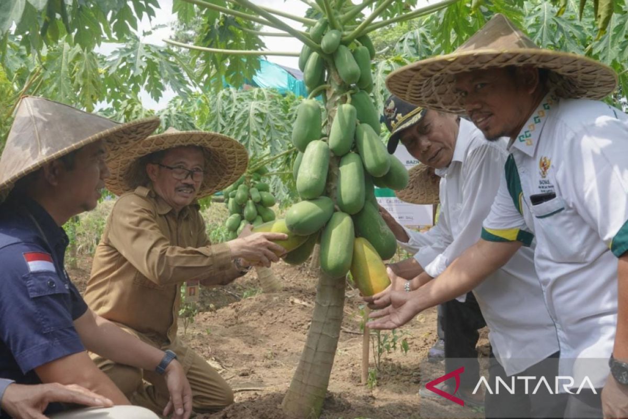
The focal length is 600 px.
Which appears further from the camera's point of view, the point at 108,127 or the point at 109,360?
the point at 109,360

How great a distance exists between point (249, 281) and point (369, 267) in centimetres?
563

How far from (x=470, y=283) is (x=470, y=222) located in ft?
1.37

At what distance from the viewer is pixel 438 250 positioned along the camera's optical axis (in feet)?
11.1

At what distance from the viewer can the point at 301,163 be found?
2867 mm

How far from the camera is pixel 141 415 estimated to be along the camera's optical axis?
222cm

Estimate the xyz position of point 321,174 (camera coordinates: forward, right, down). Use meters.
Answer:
(2.76, 0.03, -0.16)

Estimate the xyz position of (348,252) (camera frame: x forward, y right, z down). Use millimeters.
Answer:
(2707, 156, 194)

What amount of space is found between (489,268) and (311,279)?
547 centimetres

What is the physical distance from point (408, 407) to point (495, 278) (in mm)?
1063

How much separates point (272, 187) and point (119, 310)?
615cm

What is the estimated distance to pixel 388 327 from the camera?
2680 mm

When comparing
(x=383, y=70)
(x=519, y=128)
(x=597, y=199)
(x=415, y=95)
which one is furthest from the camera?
(x=383, y=70)

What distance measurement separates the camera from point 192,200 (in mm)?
3732

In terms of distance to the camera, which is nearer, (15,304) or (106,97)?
(15,304)

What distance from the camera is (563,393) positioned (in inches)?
92.5

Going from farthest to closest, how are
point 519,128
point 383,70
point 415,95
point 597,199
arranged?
point 383,70
point 415,95
point 519,128
point 597,199

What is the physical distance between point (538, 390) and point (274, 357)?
2782 millimetres

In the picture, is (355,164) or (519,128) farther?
(355,164)

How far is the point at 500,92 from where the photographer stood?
2.21 m

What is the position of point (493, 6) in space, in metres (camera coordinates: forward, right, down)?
(3.85, 1.15, -1.30)

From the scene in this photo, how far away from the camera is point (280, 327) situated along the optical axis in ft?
19.5

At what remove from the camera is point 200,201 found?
6328 millimetres
